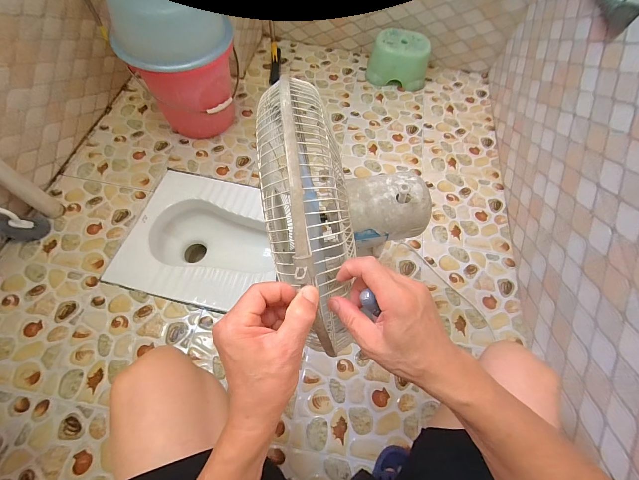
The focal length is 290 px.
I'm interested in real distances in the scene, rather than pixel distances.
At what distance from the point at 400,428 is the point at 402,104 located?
1150 millimetres

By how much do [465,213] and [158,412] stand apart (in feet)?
3.20

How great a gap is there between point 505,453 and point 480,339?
610 mm

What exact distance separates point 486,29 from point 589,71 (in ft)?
2.01

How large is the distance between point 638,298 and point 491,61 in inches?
47.18

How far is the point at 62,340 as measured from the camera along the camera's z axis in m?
0.72

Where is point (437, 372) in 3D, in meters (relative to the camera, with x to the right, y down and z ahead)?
(0.101, 0.113, 0.245)

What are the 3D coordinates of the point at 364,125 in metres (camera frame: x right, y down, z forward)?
(0.179, -0.455, 1.133)

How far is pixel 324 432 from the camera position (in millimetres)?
662

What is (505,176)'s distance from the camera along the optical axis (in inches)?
40.89

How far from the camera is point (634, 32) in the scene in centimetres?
66.2

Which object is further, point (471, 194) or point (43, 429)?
point (471, 194)

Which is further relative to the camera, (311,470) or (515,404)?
(311,470)

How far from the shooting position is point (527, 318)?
2.574 ft

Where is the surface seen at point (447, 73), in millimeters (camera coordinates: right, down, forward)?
(596, -771, 1328)

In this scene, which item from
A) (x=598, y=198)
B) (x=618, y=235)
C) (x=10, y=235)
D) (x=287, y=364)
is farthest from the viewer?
(x=10, y=235)

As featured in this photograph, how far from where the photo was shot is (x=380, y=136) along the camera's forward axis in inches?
43.96

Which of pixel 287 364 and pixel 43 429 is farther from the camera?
pixel 43 429

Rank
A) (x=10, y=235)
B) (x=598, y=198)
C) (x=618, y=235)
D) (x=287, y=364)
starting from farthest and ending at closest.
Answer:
(x=10, y=235) → (x=598, y=198) → (x=618, y=235) → (x=287, y=364)

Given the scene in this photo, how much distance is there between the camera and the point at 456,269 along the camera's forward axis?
0.88 m

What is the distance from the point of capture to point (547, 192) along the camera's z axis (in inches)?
32.37

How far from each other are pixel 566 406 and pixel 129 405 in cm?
84.3

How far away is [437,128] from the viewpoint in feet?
3.81
